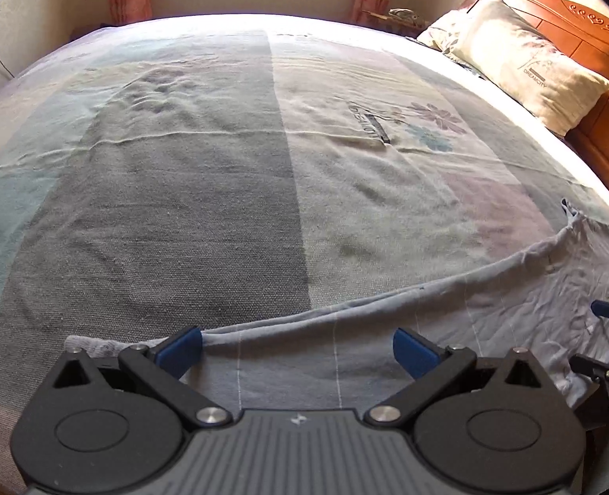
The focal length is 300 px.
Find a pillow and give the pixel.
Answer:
(527, 59)

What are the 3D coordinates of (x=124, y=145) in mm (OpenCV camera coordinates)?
(-180, -105, 244)

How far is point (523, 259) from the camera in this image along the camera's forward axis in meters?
0.215

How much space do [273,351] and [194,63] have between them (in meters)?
0.495

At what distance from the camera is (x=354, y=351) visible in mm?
154

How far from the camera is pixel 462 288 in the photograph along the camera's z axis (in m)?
0.189

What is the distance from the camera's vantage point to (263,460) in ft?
0.149

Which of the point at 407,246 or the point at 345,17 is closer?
the point at 407,246

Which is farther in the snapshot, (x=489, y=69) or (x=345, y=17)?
(x=345, y=17)

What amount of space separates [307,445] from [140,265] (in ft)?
0.538

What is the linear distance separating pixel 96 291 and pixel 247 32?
77.5 cm

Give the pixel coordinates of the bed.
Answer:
(207, 198)

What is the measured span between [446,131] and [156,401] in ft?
1.531

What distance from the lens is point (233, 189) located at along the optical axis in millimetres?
221

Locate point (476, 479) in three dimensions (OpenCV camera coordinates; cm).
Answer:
(3.2, 4.2, 3.4)

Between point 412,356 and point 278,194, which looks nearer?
point 412,356

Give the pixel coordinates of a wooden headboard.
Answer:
(578, 28)

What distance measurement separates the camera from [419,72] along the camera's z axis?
1.979 feet

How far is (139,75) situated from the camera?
14.64 inches

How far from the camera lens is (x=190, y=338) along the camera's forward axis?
12.0 centimetres
